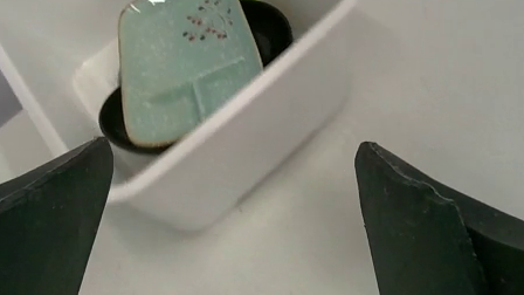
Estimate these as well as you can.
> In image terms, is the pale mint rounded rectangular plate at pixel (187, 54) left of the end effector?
Yes.
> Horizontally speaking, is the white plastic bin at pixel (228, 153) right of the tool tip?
No.
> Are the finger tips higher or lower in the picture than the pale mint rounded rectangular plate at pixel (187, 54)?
Lower.
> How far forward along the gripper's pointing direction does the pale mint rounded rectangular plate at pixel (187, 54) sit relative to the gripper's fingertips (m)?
Roughly 0.246 m.
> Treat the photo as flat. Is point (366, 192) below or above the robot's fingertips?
Below.
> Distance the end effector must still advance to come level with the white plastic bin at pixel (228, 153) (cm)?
Roughly 11.5 cm.
